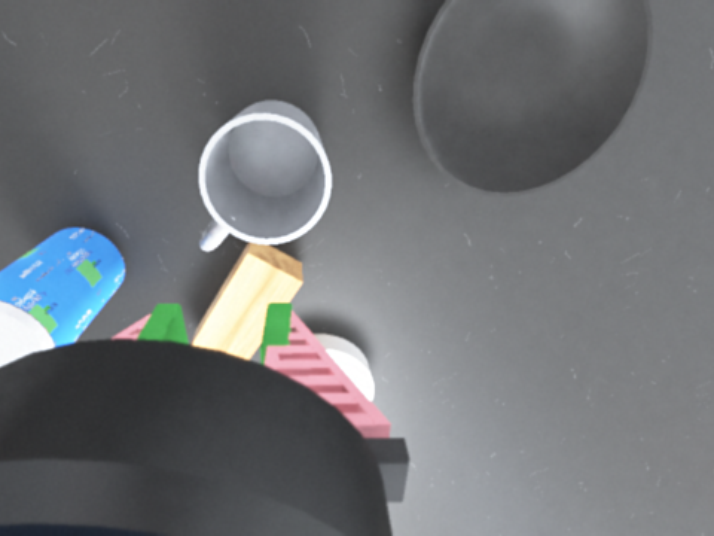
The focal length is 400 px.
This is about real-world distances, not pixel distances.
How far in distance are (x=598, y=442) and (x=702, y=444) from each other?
5.25 inches

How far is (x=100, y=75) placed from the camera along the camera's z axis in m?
0.264

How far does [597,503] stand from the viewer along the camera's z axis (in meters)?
0.577

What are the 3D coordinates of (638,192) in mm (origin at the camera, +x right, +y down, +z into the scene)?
(235, -64, 370)

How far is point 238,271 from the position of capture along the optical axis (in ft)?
1.017

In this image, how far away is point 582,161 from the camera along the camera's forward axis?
1.019ft

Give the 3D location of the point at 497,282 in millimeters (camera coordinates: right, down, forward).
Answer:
(128, 13, 392)

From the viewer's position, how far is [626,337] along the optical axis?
1.459ft

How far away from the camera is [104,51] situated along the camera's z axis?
0.259m

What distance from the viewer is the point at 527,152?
0.326 metres

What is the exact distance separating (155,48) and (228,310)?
20.2 centimetres

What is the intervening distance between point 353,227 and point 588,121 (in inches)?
7.43

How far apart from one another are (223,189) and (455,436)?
0.393 meters

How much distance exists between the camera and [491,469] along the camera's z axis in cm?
51.9
